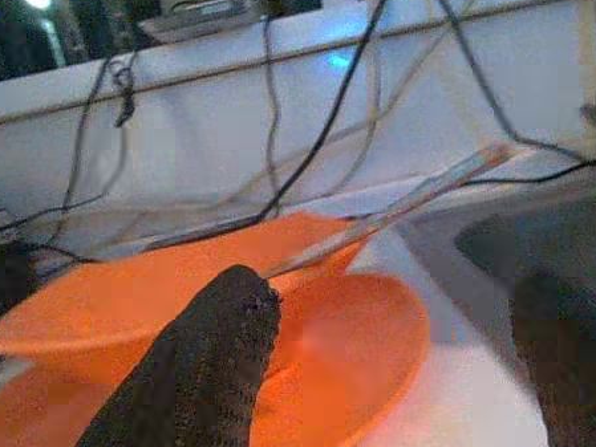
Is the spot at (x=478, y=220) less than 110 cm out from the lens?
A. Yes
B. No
A.

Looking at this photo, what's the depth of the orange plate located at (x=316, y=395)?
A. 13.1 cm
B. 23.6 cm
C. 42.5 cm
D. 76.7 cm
B.

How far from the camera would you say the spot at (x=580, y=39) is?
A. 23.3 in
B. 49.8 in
A.

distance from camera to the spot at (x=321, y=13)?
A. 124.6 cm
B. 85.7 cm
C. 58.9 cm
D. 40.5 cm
C.

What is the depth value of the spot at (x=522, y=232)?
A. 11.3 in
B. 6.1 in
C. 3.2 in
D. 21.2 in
D.

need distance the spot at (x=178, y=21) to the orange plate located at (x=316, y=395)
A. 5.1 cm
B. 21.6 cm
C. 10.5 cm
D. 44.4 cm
D.

